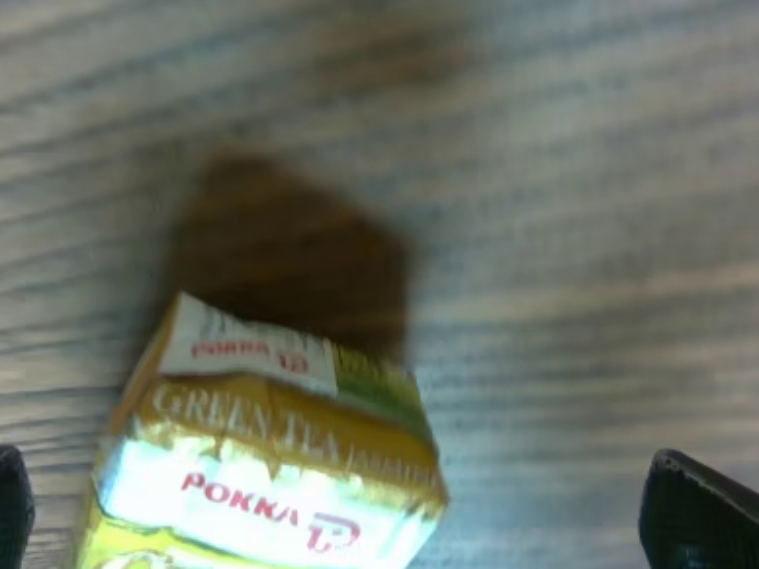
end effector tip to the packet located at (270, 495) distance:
0.4 in.
